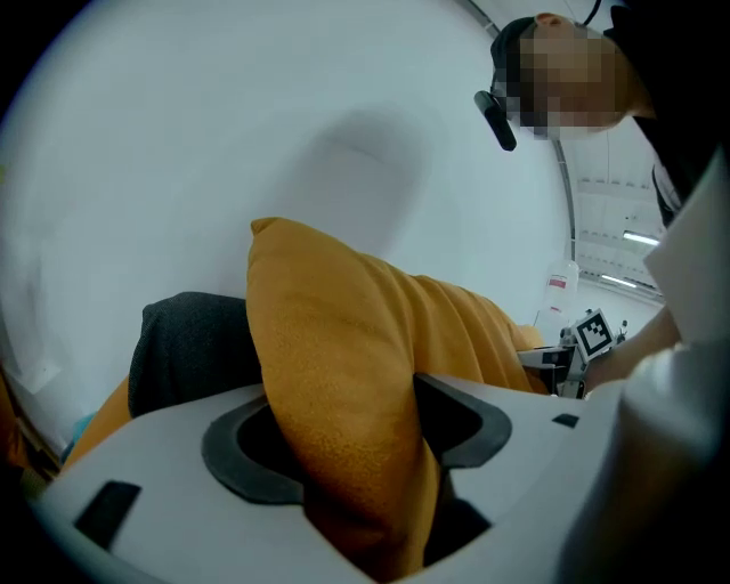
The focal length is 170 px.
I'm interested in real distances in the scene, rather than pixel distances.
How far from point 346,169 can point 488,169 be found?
48.3 centimetres

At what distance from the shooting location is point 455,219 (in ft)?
1.221

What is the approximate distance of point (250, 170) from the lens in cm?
18.5

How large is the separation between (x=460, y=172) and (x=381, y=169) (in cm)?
24.2

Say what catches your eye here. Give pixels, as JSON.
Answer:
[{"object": "fabric", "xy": [342, 331]}]

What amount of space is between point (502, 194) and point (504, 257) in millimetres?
229

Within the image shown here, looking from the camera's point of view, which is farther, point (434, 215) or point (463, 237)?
point (463, 237)

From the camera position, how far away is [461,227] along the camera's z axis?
0.388 m

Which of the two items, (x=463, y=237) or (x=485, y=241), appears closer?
(x=463, y=237)

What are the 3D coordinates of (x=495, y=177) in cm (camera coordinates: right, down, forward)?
(43.6, -38.3, 42.0)

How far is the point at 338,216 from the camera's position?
0.842 ft

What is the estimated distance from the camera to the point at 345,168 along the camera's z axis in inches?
9.48

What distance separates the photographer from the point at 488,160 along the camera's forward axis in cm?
38.9

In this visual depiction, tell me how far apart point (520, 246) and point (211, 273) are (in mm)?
1020

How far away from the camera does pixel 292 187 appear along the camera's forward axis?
21.7 centimetres

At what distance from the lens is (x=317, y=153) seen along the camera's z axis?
0.217 meters

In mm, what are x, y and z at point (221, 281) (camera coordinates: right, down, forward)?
(-200, -18, 205)

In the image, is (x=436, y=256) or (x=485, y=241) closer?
(x=436, y=256)
